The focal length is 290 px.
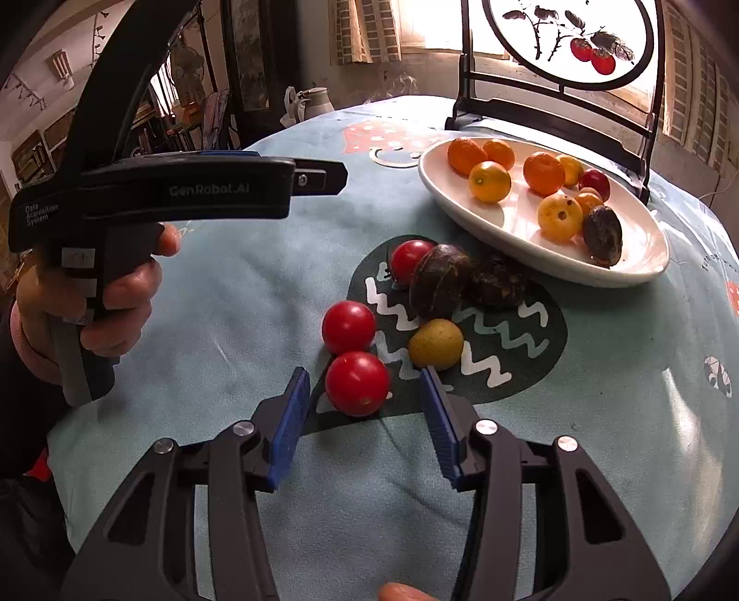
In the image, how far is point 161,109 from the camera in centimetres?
236.7

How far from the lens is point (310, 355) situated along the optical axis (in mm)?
153

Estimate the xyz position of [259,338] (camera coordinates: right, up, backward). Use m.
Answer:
(-0.066, -0.022, -0.166)

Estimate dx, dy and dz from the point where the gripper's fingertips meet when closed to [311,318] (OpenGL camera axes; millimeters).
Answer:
(-35, 26, -43)

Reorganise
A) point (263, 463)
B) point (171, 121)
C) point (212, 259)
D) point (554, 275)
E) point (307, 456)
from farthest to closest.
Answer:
point (171, 121), point (212, 259), point (554, 275), point (307, 456), point (263, 463)

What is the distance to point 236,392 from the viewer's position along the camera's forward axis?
142mm

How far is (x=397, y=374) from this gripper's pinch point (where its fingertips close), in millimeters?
20

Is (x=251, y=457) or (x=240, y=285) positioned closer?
(x=251, y=457)

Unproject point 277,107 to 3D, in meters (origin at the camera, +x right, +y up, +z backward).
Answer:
(-0.475, 1.043, -1.213)

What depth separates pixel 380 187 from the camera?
26.6 cm

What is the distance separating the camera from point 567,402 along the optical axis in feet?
0.383

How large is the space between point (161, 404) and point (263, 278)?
11.7 cm

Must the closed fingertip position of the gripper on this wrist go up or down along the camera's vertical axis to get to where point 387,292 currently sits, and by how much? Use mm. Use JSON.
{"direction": "up", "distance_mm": 42}

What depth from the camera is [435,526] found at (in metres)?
0.091

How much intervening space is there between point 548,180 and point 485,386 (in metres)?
0.230

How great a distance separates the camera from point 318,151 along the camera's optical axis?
0.337m

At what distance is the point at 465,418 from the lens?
8.4cm

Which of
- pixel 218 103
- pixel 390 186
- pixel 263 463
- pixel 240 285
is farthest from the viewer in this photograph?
pixel 218 103

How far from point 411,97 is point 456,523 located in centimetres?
79.9

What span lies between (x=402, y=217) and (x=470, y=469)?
0.199 meters

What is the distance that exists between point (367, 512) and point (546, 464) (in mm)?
78

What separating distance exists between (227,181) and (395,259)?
114mm

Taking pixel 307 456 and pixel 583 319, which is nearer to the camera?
pixel 307 456

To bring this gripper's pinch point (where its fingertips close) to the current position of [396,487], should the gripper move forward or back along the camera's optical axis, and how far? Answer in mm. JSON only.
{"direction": "back", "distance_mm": 24}

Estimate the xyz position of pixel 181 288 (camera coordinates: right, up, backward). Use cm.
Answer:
(-15.6, 1.1, -20.3)

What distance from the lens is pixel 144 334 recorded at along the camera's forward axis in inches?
6.84

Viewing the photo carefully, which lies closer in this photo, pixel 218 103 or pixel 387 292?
pixel 387 292
